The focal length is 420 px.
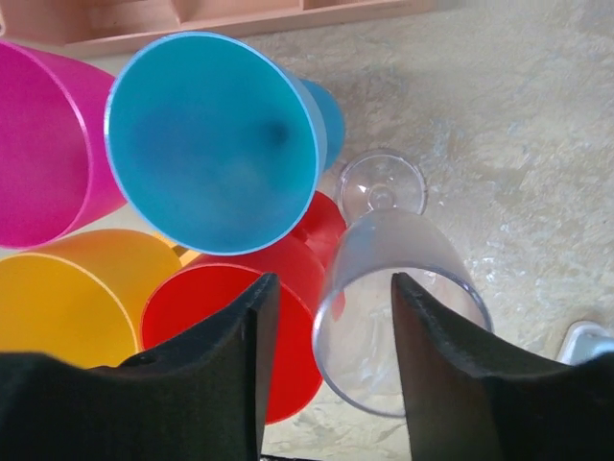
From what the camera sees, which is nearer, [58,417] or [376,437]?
[58,417]

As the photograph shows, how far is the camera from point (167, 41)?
0.153m

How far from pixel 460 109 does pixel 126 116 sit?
8.86 inches

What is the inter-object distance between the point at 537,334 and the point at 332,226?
0.193 m

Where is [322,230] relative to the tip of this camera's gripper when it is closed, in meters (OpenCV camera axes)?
(0.003, -0.018, 0.183)

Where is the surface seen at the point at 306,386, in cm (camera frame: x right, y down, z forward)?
(0.0, 7.2, 19.1)

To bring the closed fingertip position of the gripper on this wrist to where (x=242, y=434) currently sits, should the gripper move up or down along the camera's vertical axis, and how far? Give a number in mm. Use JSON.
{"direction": "down", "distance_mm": 27}

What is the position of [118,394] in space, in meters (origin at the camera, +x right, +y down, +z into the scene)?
(-0.020, 0.018, 0.046)

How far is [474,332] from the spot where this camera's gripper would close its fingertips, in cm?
6.7

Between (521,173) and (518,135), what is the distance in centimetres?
2.8

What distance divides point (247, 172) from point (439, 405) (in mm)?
190

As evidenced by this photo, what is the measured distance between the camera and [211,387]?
0.070 metres

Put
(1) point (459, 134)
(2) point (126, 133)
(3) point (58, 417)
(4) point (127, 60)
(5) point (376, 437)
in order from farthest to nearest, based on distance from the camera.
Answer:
(5) point (376, 437) → (4) point (127, 60) → (1) point (459, 134) → (2) point (126, 133) → (3) point (58, 417)

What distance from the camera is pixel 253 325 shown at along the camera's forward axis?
0.337 ft

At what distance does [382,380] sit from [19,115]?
0.218 m

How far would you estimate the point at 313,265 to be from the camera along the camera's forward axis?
207 mm

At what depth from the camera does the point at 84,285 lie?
0.254 meters

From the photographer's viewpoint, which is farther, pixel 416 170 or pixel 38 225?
pixel 416 170

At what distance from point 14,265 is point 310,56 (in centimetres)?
22.2

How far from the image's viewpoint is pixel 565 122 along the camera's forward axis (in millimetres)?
284

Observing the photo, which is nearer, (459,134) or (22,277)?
(22,277)

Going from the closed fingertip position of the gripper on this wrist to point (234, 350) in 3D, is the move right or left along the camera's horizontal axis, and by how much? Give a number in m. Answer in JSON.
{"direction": "left", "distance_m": 0.025}

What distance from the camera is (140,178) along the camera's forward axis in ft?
0.583

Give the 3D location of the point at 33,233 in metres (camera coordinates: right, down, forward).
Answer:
(-0.126, 0.002, 0.202)

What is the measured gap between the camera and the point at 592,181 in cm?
29.1

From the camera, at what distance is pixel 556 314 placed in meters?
0.322

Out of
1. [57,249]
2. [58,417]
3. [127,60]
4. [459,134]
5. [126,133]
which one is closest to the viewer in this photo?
[58,417]
